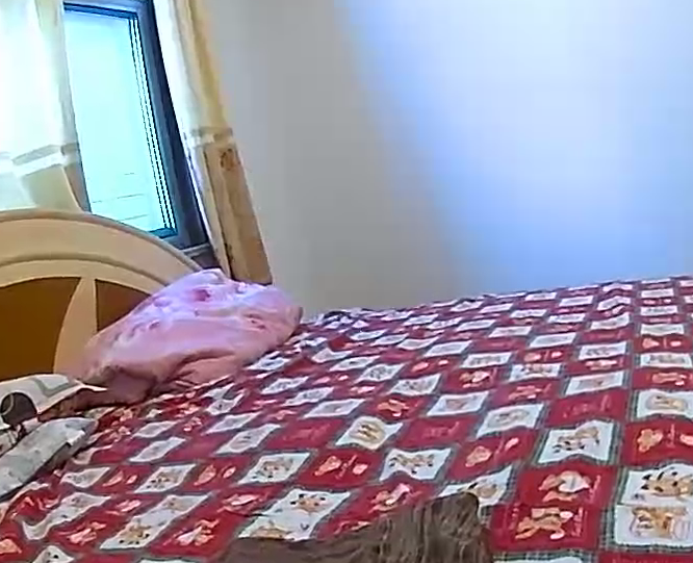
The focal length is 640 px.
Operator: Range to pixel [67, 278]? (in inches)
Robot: 66.0 inches
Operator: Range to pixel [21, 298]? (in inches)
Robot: 60.0 inches
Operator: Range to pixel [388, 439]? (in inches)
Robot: 31.6 inches
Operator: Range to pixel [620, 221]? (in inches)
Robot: 92.2 inches
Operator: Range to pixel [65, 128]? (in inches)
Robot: 69.9 inches
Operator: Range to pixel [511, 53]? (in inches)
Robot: 95.9 inches
